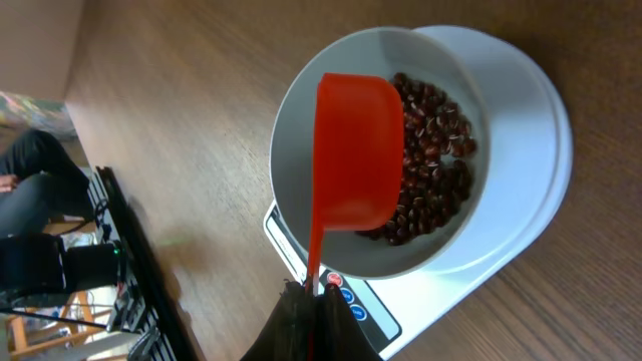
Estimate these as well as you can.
(1) Verify: the spot at (532, 208) has smaller depth from the camera than the spot at (332, 242).
Solution: yes
(2) How much is the distance from the spot at (206, 168) to the spot at (332, 242)? Round it. Use a full sentence.
Solution: Going straight from the spot at (206, 168) to the spot at (332, 242) covers 26 cm.
(3) How far from the spot at (348, 210) is the spot at (275, 344)? Round it. Use a full sentence.
Solution: The real-world distance between the spot at (275, 344) and the spot at (348, 210) is approximately 5 cm.
(4) depth from camera for the spot at (275, 344)
Round it. Use a full sentence.
Solution: The spot at (275, 344) appears at a camera distance of 6 cm.
(5) Tell me how far it is between the spot at (532, 208) and the spot at (33, 34). Round it. Use a full sentence.
Solution: The direct distance between the spot at (532, 208) and the spot at (33, 34) works out to 95 cm.
(6) Quick one: depth of the spot at (206, 168)? Round it. Use a full sentence.
Solution: From where the picture was taken, the spot at (206, 168) is about 39 cm away.
